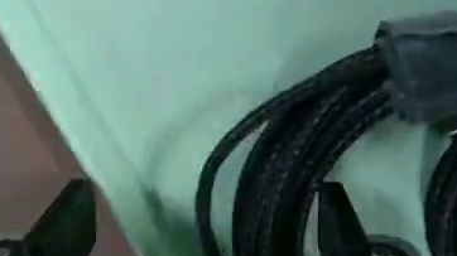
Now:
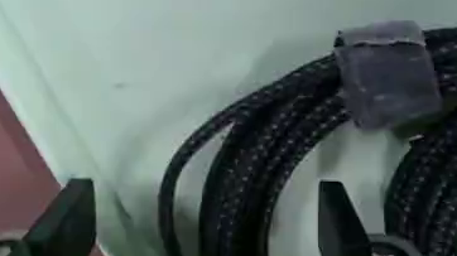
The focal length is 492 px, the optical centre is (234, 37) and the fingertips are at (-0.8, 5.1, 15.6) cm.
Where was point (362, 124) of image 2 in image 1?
[409, 116]
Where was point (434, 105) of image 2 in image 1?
out of view
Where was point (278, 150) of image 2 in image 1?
[319, 145]
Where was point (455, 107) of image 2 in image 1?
out of view
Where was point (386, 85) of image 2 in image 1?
[438, 76]
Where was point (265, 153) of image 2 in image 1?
[306, 147]
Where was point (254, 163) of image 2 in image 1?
[295, 157]
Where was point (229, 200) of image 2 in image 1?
[267, 196]
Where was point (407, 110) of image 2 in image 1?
out of view
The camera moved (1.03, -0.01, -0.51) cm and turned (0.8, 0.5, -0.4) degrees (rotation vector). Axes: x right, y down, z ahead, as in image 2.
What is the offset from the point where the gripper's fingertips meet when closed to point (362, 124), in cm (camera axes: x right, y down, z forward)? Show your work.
Match in image 1: (409, 116)
Lens distortion: small
Corrected for the turn = (409, 116) rotated by (-0.8, -0.5, 0.4) degrees = (404, 124)
Shift in x = 404 − 362 = 42 px
Pixels from centre = 404 − 234 = 170 px
Depth = (focal length × move right − pixels from centre × move ahead) ÷ shift = (492 × 1.03 − 170 × (-0.51)) ÷ 42 = (506.76 − (-86.7)) ÷ 42 = 593.46 ÷ 42 = 14.1 cm
Right of the camera = (x − centre x) × depth ÷ focal length = (362 − 234) × 14.1 ÷ 492 = 3.7 cm
Down from the camera = (y − centre y) × depth ÷ focal length = (124 − 37) × 14.1 ÷ 492 = 2.5 cm
From the fingertips = (right, down, depth) − fingertips = (3.7, 2.5, 14.1) − (-0.8, 5.1, 15.6) = (4.5, -2.6, -1.5) cm
Would closing now pinch that exact spot? no
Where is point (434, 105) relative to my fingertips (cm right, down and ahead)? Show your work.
Match in image 1: out of view, so can't triangulate
Estimated depth ≈ 13.8 cm
Right of the camera = (x − centre x) × depth ÷ focal length = (434 − 234) × 13.8 ÷ 492 = 5.6 cm
Down from the camera = (y − centre y) × depth ÷ focal length = (105 − 37) × 13.8 ÷ 492 = 1.9 cm
From the fingertips = (right, down, depth) − fingertips = (5.6, 1.9, 13.8) − (-0.8, 5.1, 15.6) = (6.4, -3.2, -1.8) cm
Would closing now pinch that exact spot? no
